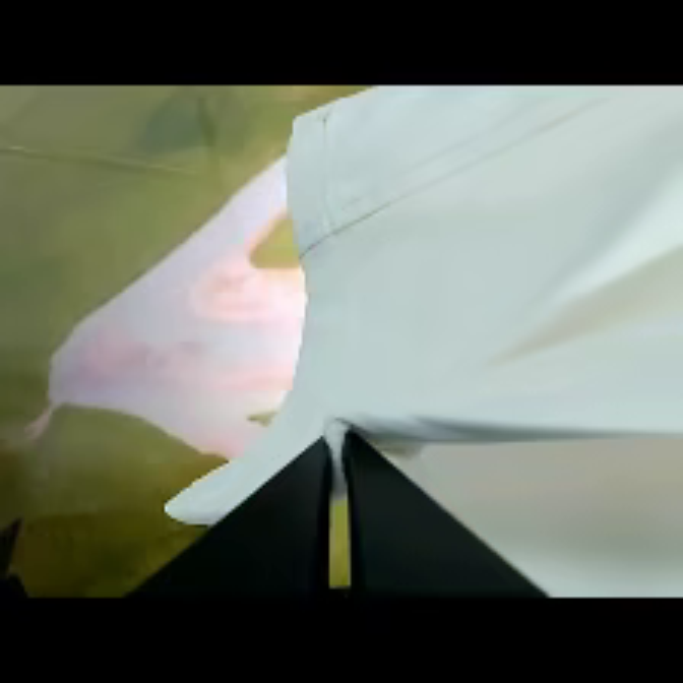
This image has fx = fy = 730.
[request] From the camera, how far is the surface at [141, 135]? I need it in centimeters.
[reply] 38
[request] Find the distance between the surface at [126, 297] and the surface at [190, 227]. I need it in centimeters.
[reply] 6
[request] Measure how far the surface at [102, 272] and the surface at [120, 294] are from each other. I need it in centimeters.
[reply] 2
[request] The surface at [190, 227] is less than 20cm from camera, true? Answer yes or no.
[reply] no
[request] From where this photo was taken, how far away is the surface at [126, 297]? I need it in centimeters.
[reply] 40
[request] Can you tell how far the surface at [102, 272] is from the camera? I need it in centimeters.
[reply] 41
[request] How far does the camera sit from the surface at [120, 294]? I need it in centimeters.
[reply] 40
